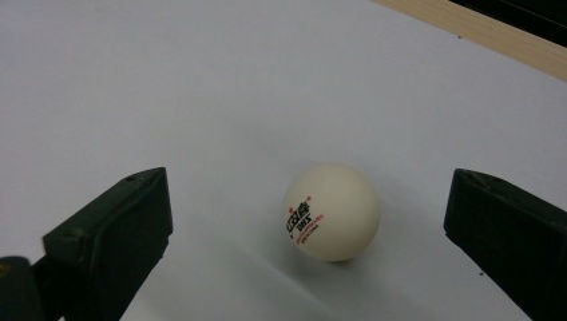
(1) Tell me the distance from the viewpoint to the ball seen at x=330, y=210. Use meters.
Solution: 0.104 meters or so.
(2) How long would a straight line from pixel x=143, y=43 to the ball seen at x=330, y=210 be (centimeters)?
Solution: Close to 17.5 centimeters.
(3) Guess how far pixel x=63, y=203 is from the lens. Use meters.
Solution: 0.136 meters from the camera.
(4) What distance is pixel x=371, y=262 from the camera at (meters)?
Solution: Roughly 0.130 meters.
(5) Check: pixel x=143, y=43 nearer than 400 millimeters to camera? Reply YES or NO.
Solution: YES
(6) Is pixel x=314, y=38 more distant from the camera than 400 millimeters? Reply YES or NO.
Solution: NO
